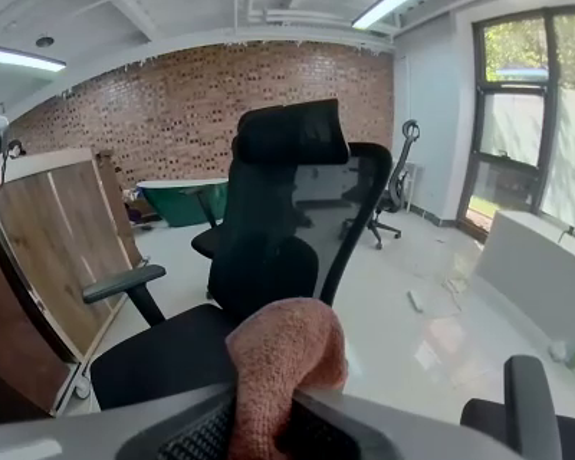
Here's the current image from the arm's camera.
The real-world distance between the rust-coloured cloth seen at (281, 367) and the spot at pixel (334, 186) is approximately 1.7 feet.
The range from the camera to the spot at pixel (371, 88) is 10.5 feet.
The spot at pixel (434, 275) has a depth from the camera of 5.2 feet.
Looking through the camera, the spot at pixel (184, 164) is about 9.9 feet away.
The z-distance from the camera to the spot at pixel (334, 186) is 1.8 feet.
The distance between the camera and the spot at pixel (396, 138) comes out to 11.2 feet.
